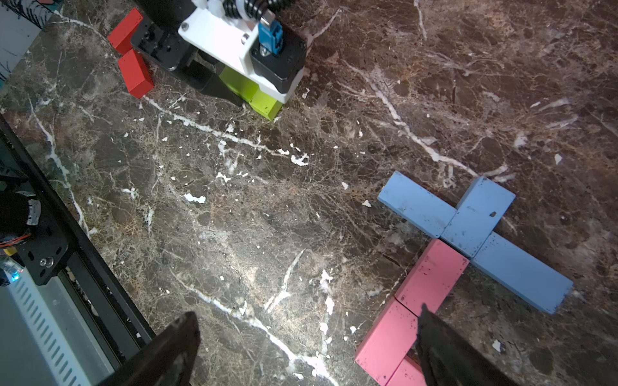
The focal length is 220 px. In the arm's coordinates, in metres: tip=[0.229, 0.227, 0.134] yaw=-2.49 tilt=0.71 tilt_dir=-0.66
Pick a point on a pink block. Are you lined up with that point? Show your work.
Pink block: pixel (387, 343)
Where the gripper would land if it went straight down: (334, 282)
Gap right in the image ≈ 0.044 m
Gap up in the image ≈ -0.043 m
Image right, in the arm's axes = (cos(yaw), sin(yaw)) = (cos(-2.49), sin(-2.49)) = (-0.795, -0.606)
Image up, in the arm's axes = (-sin(yaw), cos(yaw)) = (0.606, -0.795)
Move = gap right × image right + gap up × image up = 0.044 × (-0.795, -0.606) + (-0.043) × (0.606, -0.795) = (-0.061, 0.008) m
Goal = tip + move = (0.229, 0.227) + (-0.061, 0.008) = (0.168, 0.235) m
Length of the move = √((-0.061)² + 0.008²) = 0.062 m
Lined up (within 0.02 m)? 0.062 ≥ 0.02, so no
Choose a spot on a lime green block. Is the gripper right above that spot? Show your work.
Lime green block: pixel (241, 85)
Where the gripper would land if it went straight down: (334, 282)
Gap right in the image ≈ -0.103 m
Gap up in the image ≈ 0.207 m
Image right, in the arm's axes = (cos(yaw), sin(yaw)) = (cos(-2.49), sin(-2.49)) = (-0.795, -0.606)
Image up, in the arm's axes = (-sin(yaw), cos(yaw)) = (0.606, -0.795)
Move = gap right × image right + gap up × image up = -0.103 × (-0.795, -0.606) + 0.207 × (0.606, -0.795) = (0.207, -0.102) m
Goal = tip + move = (0.229, 0.227) + (0.207, -0.102) = (0.436, 0.125) m
Length of the move = √(0.207² + (-0.102)²) = 0.231 m
Lined up (within 0.02 m)? 0.231 ≥ 0.02, so no
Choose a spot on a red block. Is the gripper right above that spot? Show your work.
Red block: pixel (134, 70)
Where the gripper would land if it went straight down: (334, 282)
Gap right in the image ≈ -0.271 m
Gap up in the image ≈ 0.257 m
Image right, in the arm's axes = (cos(yaw), sin(yaw)) = (cos(-2.49), sin(-2.49)) = (-0.795, -0.606)
Image up, in the arm's axes = (-sin(yaw), cos(yaw)) = (0.606, -0.795)
Move = gap right × image right + gap up × image up = -0.271 × (-0.795, -0.606) + 0.257 × (0.606, -0.795) = (0.371, -0.040) m
Goal = tip + move = (0.229, 0.227) + (0.371, -0.040) = (0.600, 0.187) m
Length of the move = √(0.371² + (-0.040)²) = 0.373 m
Lined up (within 0.02 m)? 0.373 ≥ 0.02, so no
